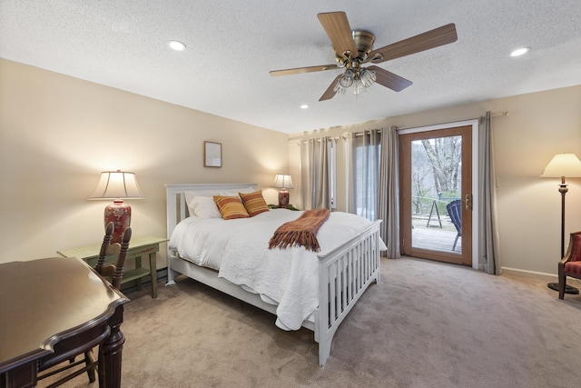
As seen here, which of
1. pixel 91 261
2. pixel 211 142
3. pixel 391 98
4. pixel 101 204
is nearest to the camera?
pixel 91 261

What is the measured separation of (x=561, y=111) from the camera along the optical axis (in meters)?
2.90

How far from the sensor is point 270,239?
1995 mm

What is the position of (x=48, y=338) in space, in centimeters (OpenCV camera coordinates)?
(-72, 43, 70)

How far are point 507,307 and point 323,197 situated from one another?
3023 millimetres

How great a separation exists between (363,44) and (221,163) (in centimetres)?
278

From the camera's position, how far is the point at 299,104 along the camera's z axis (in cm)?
341

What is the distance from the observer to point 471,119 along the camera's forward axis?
338 cm

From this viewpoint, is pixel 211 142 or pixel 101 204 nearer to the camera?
pixel 101 204

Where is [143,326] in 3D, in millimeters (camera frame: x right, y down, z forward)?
(-1303, 1178, 2104)

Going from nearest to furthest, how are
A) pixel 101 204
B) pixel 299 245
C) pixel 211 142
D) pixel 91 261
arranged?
1. pixel 299 245
2. pixel 91 261
3. pixel 101 204
4. pixel 211 142

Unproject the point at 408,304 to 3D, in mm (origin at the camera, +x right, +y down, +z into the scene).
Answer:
(1209, 1130, 2416)

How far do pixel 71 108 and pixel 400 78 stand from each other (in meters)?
3.24

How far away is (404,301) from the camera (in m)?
2.49

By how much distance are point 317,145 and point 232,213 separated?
2.61 m

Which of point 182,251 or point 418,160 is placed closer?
point 182,251

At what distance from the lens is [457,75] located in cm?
254

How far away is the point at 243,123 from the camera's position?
430cm

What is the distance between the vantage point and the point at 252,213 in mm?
3236

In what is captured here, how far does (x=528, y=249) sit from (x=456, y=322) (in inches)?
78.1

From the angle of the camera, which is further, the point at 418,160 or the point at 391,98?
the point at 418,160

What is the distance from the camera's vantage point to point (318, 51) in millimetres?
2057

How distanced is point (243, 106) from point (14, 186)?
8.36 feet
